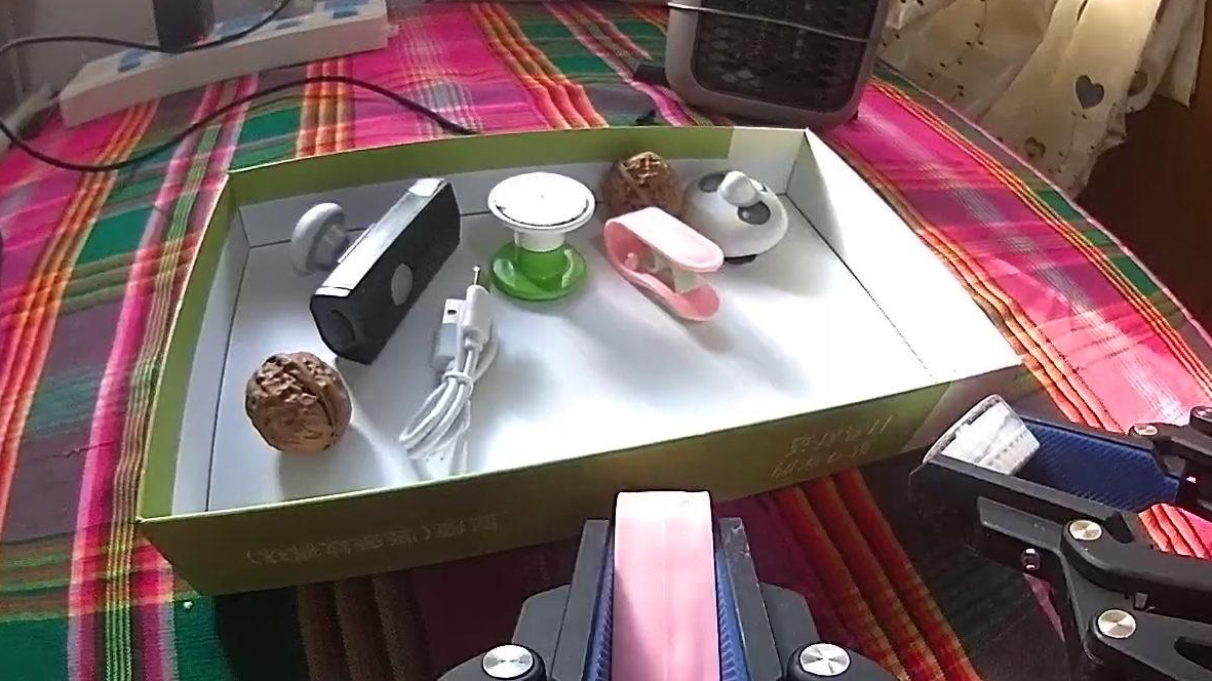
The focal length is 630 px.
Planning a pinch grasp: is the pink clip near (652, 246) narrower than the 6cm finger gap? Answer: Yes
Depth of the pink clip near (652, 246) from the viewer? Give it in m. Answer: Roughly 0.201m
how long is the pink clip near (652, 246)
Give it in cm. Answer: Roughly 4.5cm
